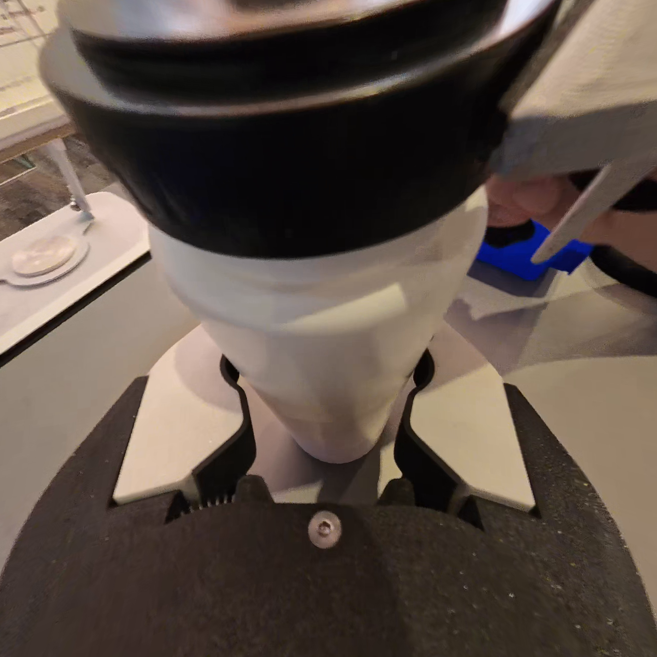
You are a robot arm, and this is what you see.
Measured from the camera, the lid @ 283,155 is 0.033 m away.
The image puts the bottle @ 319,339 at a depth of 0.056 m.
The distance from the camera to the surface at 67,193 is 1.718 m.
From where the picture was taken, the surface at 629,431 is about 0.202 m away.
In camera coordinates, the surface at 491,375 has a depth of 0.090 m.
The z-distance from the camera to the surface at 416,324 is 0.062 m.
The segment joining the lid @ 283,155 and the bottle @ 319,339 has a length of 0.032 m.
